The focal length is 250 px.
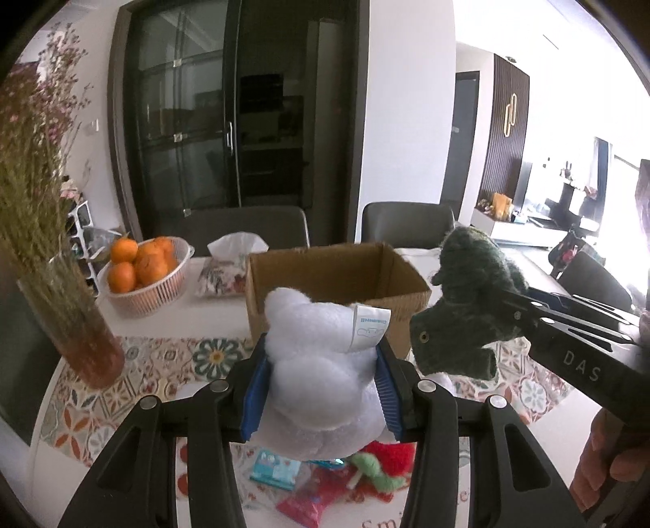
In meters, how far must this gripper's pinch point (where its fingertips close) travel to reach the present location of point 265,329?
0.15

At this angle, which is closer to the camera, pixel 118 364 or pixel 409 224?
pixel 118 364

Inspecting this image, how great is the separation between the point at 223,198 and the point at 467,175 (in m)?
2.75

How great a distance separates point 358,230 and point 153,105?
62.94 inches

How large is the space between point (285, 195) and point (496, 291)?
1.74 metres

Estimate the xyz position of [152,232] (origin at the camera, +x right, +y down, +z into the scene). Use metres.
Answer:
(-1.214, -0.313, 1.471)

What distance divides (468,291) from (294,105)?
1664 millimetres

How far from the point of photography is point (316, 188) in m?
1.64

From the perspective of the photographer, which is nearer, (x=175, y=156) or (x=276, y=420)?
(x=276, y=420)

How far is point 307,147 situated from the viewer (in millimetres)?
1491

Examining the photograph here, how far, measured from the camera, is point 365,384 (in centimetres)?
9.7

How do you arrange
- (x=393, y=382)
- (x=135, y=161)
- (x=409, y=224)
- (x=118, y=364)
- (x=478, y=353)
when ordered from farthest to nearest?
(x=135, y=161), (x=409, y=224), (x=118, y=364), (x=478, y=353), (x=393, y=382)

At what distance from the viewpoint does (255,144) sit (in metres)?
1.47

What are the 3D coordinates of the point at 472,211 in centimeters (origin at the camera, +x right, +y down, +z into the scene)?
(179.6, -77.7, 253.3)

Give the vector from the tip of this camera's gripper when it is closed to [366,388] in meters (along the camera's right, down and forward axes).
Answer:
(0.020, 0.015, -0.029)

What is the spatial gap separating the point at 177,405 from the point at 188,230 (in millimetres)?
675

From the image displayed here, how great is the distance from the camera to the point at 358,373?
0.09m

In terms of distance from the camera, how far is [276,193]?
1.70m

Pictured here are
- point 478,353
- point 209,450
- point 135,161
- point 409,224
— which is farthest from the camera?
point 135,161

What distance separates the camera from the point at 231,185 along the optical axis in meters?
1.39

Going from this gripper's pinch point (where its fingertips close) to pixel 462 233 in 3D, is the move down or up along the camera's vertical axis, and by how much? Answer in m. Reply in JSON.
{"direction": "up", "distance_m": 0.063}

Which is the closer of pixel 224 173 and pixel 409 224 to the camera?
pixel 409 224

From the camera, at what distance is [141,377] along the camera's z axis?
32.6 cm

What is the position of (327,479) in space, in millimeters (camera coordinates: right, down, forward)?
(7, 244, 226)

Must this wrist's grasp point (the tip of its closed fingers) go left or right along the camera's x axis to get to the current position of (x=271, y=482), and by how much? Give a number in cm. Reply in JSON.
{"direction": "left", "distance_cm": 5.7}

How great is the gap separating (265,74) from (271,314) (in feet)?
5.62

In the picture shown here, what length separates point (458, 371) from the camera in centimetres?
15.6
